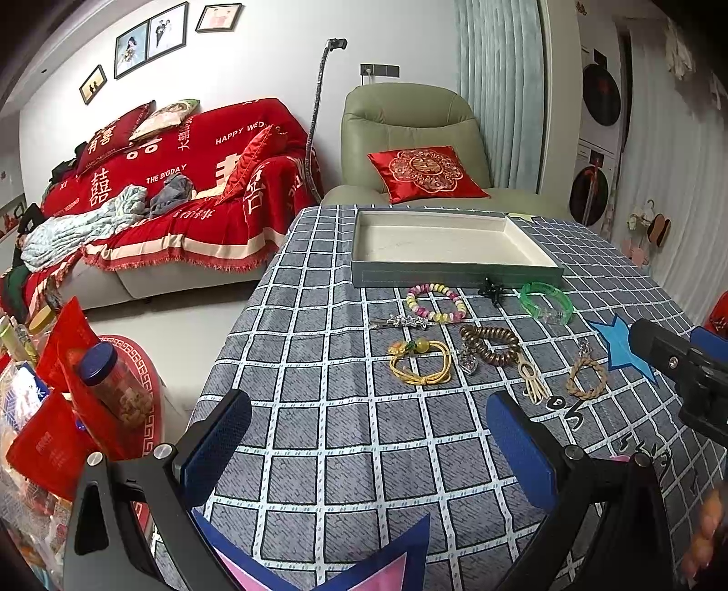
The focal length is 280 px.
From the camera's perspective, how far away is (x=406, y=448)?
0.590 ft

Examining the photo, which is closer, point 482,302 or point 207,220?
point 482,302

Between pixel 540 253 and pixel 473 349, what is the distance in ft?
0.829

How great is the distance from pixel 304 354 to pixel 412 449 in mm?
133

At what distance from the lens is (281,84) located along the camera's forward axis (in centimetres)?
130.3

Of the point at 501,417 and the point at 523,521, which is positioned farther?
the point at 523,521

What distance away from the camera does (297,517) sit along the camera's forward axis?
13.9 centimetres

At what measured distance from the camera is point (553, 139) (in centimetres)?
99.4

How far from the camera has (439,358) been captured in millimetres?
248

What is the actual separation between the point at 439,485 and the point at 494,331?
155 mm

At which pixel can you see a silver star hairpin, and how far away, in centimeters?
[403, 322], 28.2 centimeters

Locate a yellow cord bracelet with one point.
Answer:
(421, 364)

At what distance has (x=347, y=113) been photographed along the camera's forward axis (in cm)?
117.7

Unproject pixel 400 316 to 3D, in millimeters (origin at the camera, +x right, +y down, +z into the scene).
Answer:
(34, 5, 286)

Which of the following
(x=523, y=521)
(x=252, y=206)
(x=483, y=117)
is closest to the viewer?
(x=523, y=521)

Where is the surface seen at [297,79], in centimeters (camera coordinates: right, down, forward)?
(-44.8, -148.3, 130.0)

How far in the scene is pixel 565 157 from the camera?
105.8 cm

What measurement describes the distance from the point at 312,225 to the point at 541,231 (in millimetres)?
492

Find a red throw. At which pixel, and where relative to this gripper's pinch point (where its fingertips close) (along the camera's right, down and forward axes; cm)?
(209, 163), offset (-91.0, -88.4, 113.4)

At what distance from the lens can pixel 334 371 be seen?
0.240 meters
